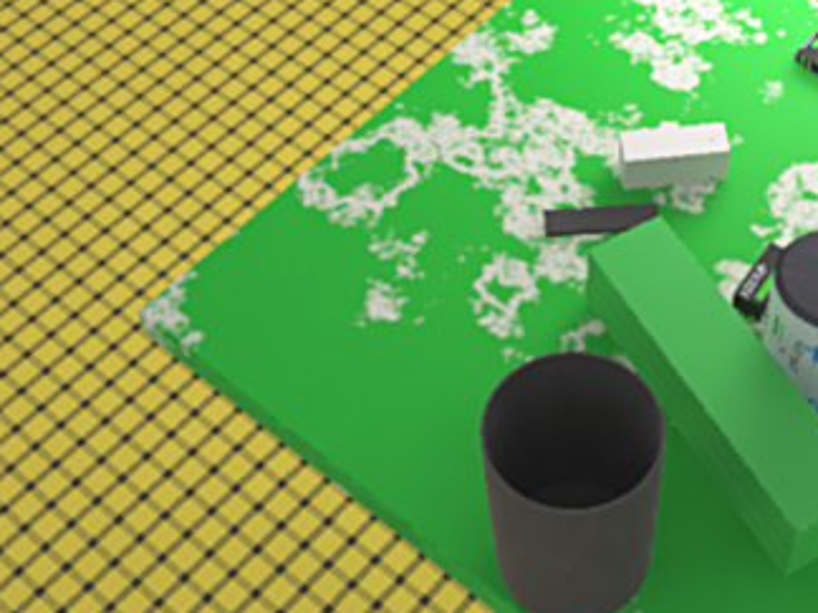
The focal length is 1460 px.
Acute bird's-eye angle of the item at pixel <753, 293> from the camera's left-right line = 53 deg
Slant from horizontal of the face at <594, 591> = 89 deg
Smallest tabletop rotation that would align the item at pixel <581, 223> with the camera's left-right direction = 1 deg
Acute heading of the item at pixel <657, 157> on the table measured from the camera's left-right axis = 3 deg
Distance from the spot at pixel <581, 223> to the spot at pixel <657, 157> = 6.9 cm
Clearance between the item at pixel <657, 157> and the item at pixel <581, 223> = 1.7 cm
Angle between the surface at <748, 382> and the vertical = 90 deg
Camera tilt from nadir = 35 deg
